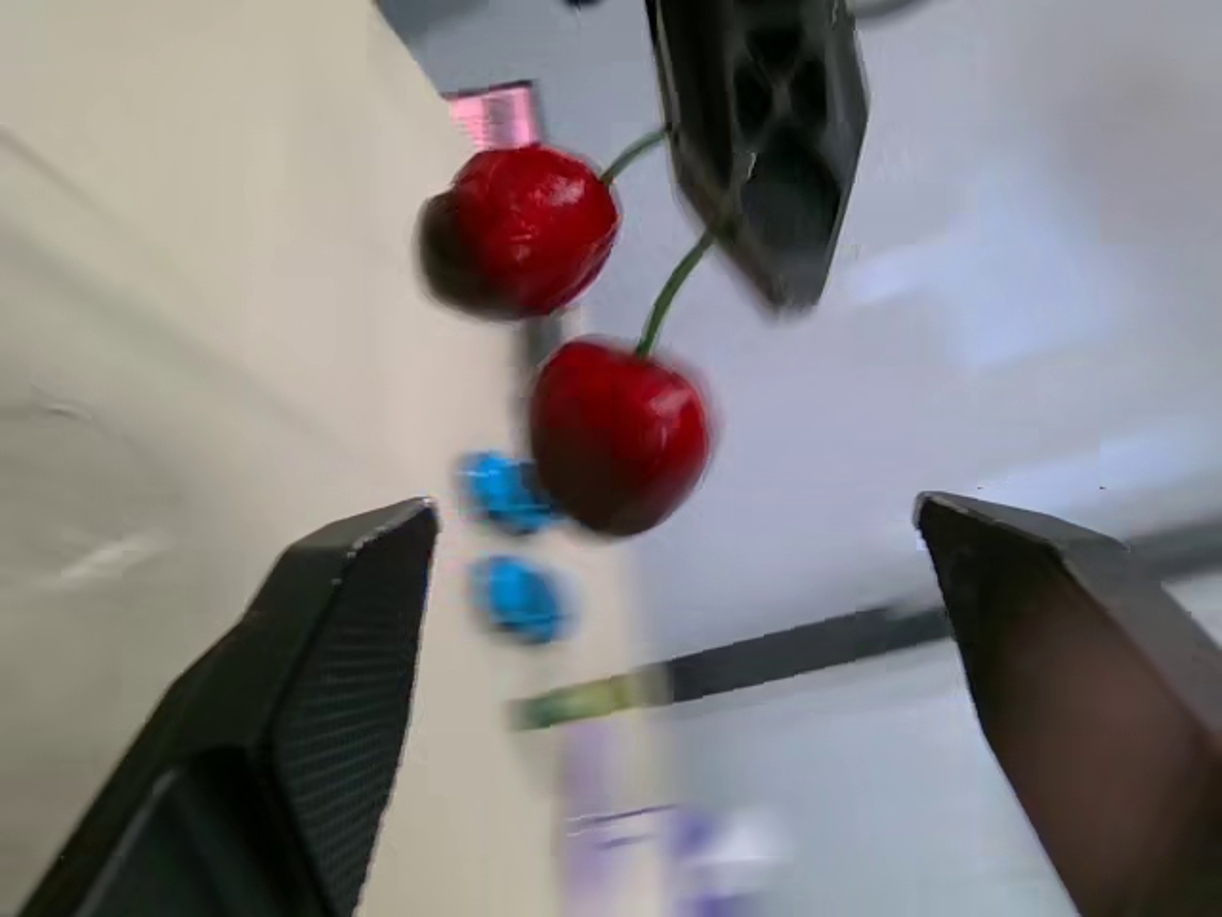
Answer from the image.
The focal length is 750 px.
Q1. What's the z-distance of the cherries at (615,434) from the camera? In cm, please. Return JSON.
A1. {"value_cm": 10.2}

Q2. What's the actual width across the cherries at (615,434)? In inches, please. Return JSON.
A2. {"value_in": 1.1}

